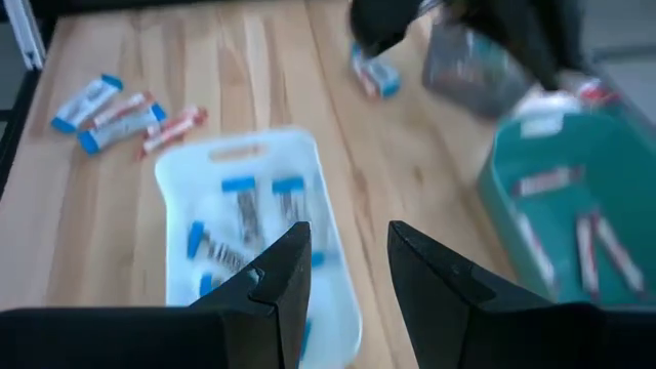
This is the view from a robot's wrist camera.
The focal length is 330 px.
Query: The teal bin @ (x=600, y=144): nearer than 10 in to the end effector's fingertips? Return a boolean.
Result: False
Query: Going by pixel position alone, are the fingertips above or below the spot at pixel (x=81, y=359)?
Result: Above
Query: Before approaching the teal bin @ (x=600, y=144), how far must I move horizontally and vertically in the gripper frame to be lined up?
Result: Right: 10.7 in, down: 1.1 in
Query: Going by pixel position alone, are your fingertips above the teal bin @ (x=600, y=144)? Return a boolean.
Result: False
